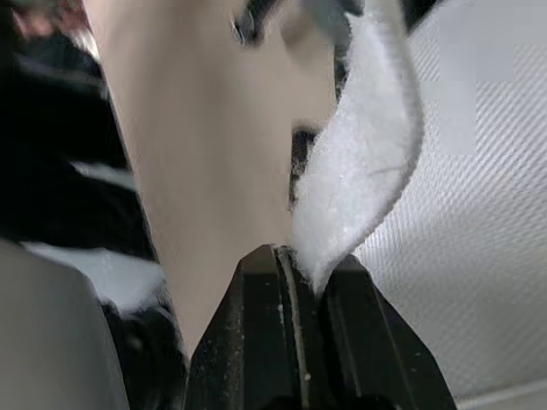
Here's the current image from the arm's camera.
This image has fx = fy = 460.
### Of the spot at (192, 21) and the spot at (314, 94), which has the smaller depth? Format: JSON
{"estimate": "spot at (314, 94)"}

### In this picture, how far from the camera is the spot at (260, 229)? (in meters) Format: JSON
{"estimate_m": 0.212}

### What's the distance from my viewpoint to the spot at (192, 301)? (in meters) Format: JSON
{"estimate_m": 0.240}

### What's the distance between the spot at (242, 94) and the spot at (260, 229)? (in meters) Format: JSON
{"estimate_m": 0.068}

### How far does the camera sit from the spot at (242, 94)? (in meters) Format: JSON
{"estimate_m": 0.224}

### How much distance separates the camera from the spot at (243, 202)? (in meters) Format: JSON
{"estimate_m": 0.220}

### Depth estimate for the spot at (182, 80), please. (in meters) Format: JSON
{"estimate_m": 0.257}

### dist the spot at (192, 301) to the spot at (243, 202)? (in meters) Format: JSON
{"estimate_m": 0.064}

